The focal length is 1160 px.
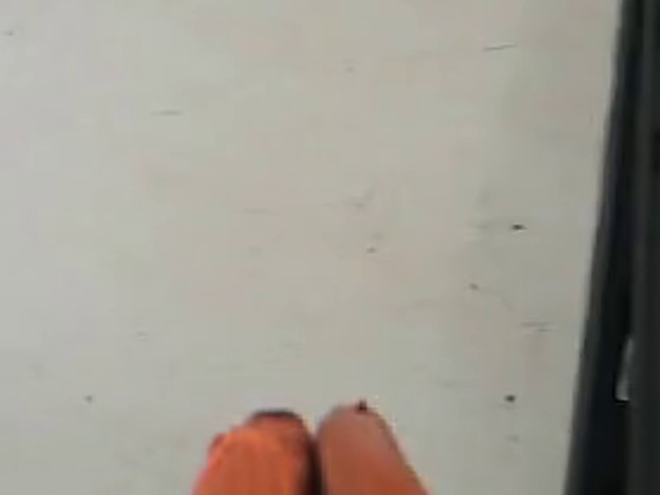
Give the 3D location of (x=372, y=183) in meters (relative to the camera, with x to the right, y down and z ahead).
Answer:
(0.013, -0.020, 0.363)

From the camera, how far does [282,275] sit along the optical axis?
0.359 m

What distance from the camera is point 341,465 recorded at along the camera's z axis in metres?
0.102

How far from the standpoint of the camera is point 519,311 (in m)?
0.361

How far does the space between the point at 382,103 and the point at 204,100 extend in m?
0.056

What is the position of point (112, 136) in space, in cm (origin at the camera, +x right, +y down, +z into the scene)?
(-6.8, -3.5, 36.0)

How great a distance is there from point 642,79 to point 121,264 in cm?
16.8

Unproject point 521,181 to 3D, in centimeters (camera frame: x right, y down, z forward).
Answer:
(6.0, -2.1, 36.5)

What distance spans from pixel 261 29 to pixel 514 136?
8.7cm

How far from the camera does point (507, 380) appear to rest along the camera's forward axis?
359 mm

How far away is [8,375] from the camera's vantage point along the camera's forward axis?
0.352m

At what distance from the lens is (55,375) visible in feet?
1.157

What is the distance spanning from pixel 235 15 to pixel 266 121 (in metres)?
0.036

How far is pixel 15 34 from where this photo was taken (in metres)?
0.362

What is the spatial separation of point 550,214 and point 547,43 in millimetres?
55

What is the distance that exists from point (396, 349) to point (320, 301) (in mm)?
27

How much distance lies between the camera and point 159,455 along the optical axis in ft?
1.154

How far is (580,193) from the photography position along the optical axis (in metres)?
0.365
